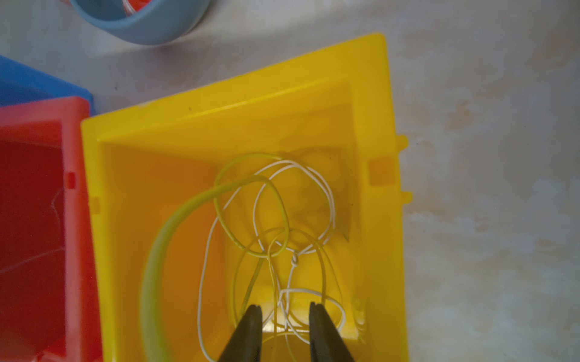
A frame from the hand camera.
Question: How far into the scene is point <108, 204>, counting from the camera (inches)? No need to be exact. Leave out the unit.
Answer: 3

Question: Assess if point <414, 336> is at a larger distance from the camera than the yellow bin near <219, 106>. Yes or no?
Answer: yes

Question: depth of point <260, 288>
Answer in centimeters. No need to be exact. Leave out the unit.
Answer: 15

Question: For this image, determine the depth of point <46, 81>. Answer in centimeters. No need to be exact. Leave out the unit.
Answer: 16

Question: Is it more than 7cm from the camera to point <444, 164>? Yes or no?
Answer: yes

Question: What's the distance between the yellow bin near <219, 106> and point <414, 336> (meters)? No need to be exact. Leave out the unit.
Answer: 0.16

